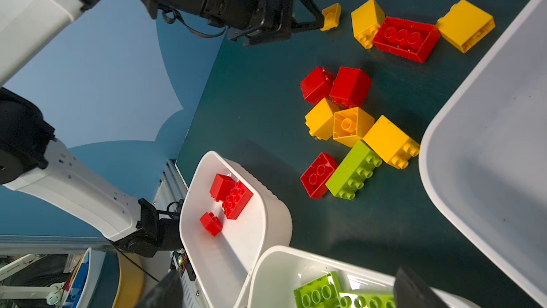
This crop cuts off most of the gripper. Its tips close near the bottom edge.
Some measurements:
In which lateral direction, left or right, does the yellow brick at pixel (367, 16) sit relative to the gripper?
(A) right
(B) left

A

Tell me whether the jaws would still fall short of the yellow brick at pixel (367, 16) once pushed 10 cm along their axis.
(A) Yes
(B) No

A

Tell me whether the jaws would still fall short of the yellow lego at pixel (467, 23) once pushed 8 cm along their axis.
(A) No
(B) Yes

B

Left or right: which way must the jaws travel to line up with the yellow lego at pixel (467, 23)?
(A) right
(B) left

A

Looking at the wrist camera feed, what's the up/down separation between the yellow brick at pixel (367, 16) and the gripper's pointing line?
(A) 7.9 cm down
(B) 7.9 cm up

B

